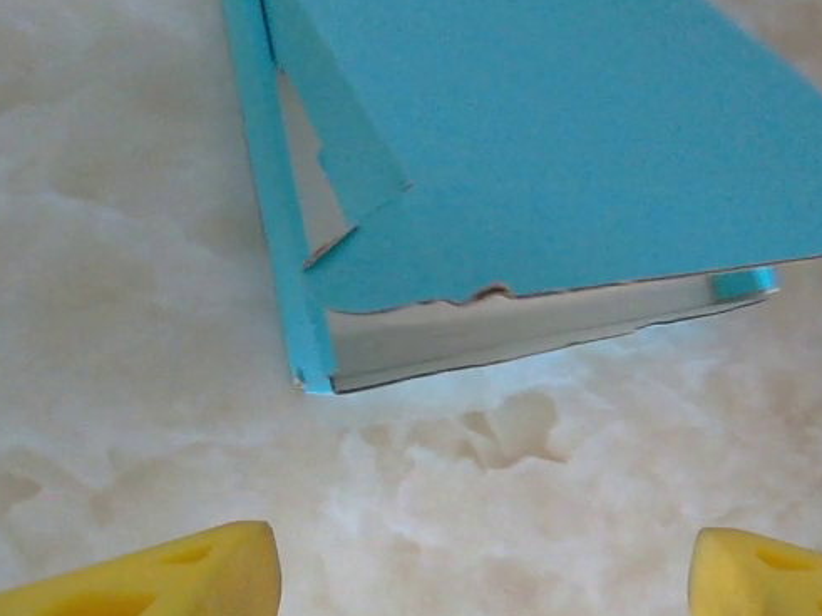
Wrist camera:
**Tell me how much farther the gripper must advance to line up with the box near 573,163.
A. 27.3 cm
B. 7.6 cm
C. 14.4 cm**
B

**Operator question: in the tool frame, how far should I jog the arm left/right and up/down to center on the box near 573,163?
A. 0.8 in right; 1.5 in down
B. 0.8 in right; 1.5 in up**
B

